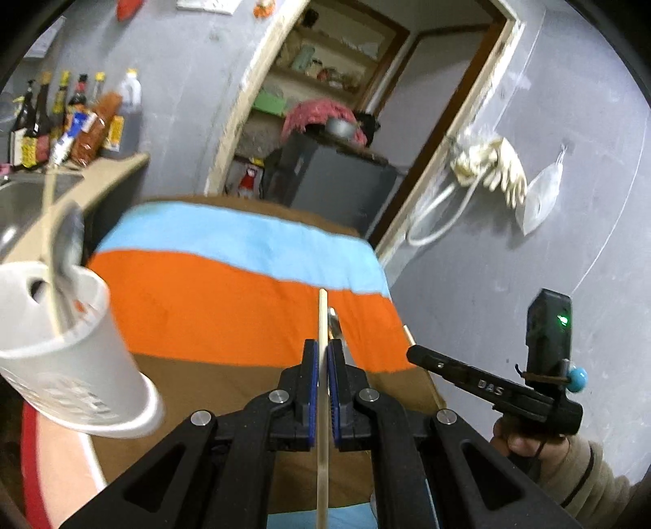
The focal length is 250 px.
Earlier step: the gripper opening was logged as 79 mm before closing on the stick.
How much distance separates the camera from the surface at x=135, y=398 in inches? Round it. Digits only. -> 5
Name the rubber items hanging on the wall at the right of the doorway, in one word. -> Gloves
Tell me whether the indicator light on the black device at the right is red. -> No, it's green.
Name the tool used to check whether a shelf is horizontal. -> A spirit level
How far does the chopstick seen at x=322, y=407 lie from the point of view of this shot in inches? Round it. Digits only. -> 4
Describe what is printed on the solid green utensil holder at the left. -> The utensil holder at the left is white, not green.
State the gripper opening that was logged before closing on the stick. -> 79 mm
